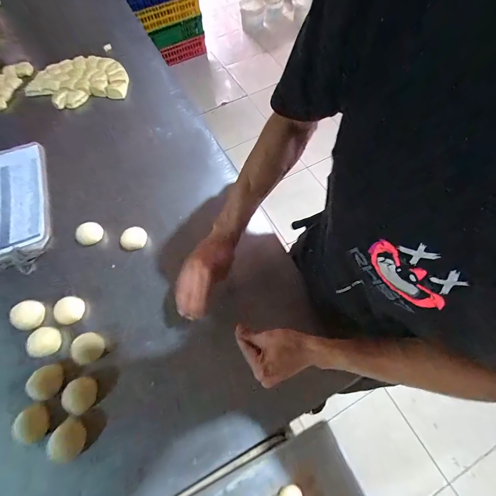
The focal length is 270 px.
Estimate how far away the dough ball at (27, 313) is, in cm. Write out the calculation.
Edges: (9, 314), (45, 314)
Actual span ≈ 7.2 cm
Span in pixels = 45 - 9 = 36 px
Depth = focal length · actual span / span in pixels = 270 · 7.2 / 36 = 54.0 cm
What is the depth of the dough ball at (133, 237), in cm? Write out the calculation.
Edges: (119, 238), (147, 238)
Actual span ≈ 6.2 cm
Span in pixels = 147 - 119 = 28 px
Depth = focal length · actual span / span in pixels = 270 · 6.2 / 28 = 59.8 cm
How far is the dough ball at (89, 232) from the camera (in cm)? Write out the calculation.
Edges: (75, 234), (104, 234)
Actual span ≈ 6.6 cm
Span in pixels = 104 - 75 = 29 px
Depth = focal length · actual span / span in pixels = 270 · 6.6 / 29 = 61.4 cm
